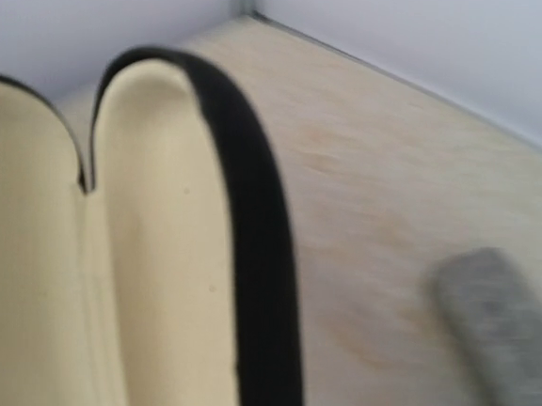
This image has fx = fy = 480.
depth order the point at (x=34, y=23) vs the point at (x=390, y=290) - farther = point at (x=34, y=23)
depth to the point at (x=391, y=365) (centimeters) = 33.9
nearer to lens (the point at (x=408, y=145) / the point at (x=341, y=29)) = point at (x=408, y=145)
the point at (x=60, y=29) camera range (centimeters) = 60.4
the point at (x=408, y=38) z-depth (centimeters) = 60.3
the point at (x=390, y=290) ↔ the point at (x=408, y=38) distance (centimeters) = 37.2
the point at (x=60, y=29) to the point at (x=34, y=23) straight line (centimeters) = 4.0
